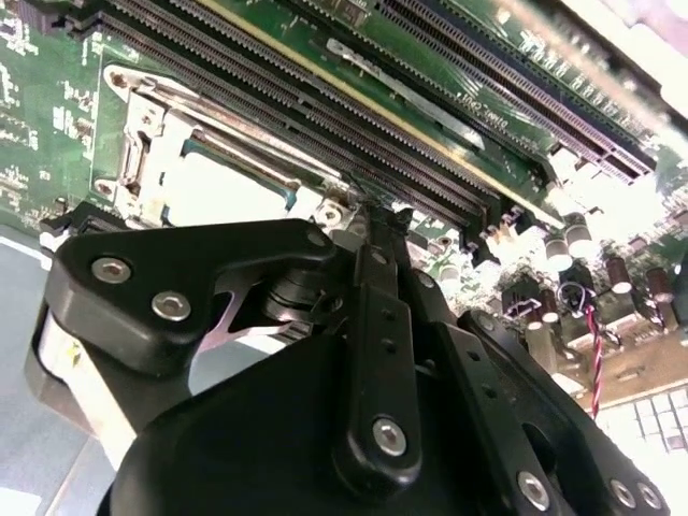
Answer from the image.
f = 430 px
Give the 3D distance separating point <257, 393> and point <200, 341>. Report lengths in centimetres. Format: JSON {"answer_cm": 1.4}
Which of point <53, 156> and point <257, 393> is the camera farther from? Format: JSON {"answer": "point <53, 156>"}
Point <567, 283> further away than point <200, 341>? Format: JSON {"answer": true}
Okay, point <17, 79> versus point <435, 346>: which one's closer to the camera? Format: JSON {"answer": "point <435, 346>"}
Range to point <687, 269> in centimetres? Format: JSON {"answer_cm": 15.1}
